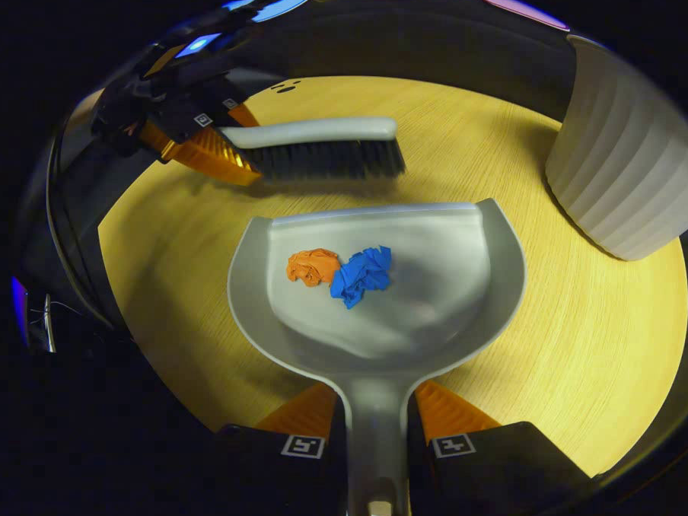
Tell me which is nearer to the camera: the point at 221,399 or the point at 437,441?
the point at 437,441

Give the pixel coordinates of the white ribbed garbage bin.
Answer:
(629, 183)

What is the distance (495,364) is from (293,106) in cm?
52.0

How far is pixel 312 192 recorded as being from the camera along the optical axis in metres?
0.24

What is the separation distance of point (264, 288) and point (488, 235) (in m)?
0.18

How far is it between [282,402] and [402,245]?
167mm

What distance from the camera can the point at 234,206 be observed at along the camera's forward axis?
0.845ft

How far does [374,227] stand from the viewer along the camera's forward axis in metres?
0.19

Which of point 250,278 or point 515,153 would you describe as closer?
point 250,278

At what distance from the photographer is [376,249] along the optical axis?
0.18m

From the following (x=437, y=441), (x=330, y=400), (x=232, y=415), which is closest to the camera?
(x=437, y=441)

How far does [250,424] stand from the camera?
0.15m

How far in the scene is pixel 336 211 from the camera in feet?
0.62

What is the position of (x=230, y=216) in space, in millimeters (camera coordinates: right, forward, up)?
(-128, 251, 53)

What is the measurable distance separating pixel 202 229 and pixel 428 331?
267mm

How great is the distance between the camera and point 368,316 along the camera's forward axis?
0.540 feet

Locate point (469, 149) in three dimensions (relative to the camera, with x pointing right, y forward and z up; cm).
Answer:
(14.4, 23.6, 15.0)

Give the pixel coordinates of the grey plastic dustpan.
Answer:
[419,310]

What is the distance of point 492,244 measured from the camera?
15.4 cm
